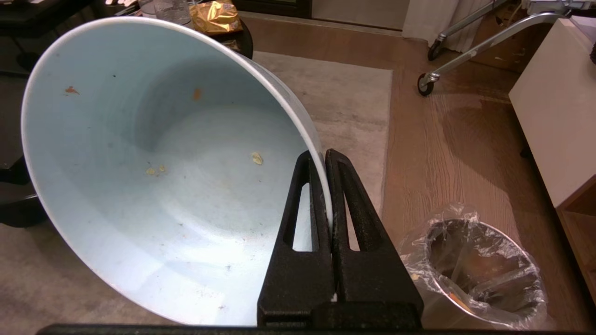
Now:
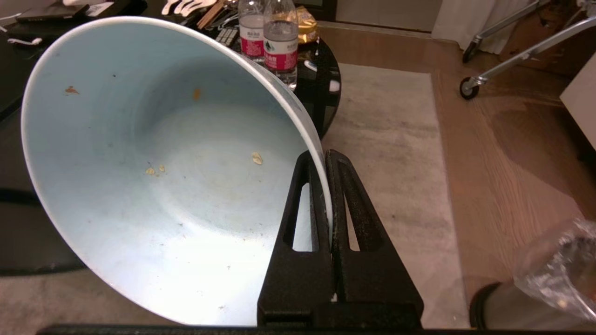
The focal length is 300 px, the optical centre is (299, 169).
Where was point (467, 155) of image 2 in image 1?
[410, 149]
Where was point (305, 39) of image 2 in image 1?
[228, 28]
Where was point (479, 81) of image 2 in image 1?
[432, 77]
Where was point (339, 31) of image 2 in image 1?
[312, 28]
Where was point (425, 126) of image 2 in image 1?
[375, 120]
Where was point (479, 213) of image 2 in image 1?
[409, 203]
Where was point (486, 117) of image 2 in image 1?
[439, 113]
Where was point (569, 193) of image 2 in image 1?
[504, 188]
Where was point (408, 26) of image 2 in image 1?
[380, 24]
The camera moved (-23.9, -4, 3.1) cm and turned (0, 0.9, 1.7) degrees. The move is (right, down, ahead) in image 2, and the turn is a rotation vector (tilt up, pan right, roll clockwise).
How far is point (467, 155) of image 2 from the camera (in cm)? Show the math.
Match in image 1: (410, 149)
Lens distortion: small
Corrected for the turn = (410, 149) rotated by (0, -0.9, -1.7) degrees = (404, 146)
Shift in x = 404 - 467 = -63 px
Pixels from centre = 404 - 299 = 105 px
Depth = (focal length * move right - pixels from centre * move ahead) / shift = (300 * (-23.9) - 105 * 3.1) / (-63) = (-7170 - 325.5) / (-63) = -7495.5 / (-63) = 119.0 cm
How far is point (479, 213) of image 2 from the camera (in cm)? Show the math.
Match in image 1: (409, 203)
Lens distortion: small
Corrected for the turn = (409, 203) rotated by (0, -0.9, -1.7) degrees = (405, 200)
Shift in x = 405 - 479 = -74 px
Pixels from centre = 405 - 299 = 106 px
Depth = (focal length * move right - pixels from centre * move ahead) / shift = (300 * (-23.9) - 106 * 3.1) / (-74) = (-7170 - 328.6) / (-74) = -7498.6 / (-74) = 101.3 cm
